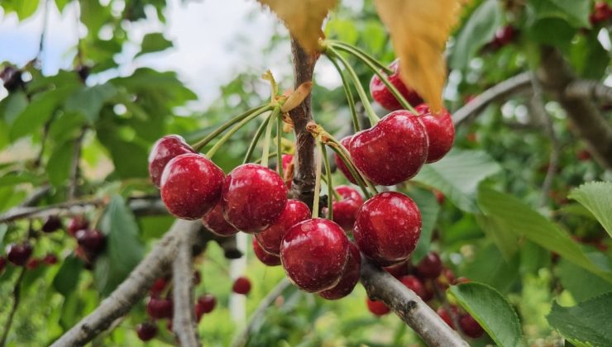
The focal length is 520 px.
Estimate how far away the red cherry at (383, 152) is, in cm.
15.9
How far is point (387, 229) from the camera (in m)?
0.163
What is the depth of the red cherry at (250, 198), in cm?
15.7
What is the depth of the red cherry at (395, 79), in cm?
20.4
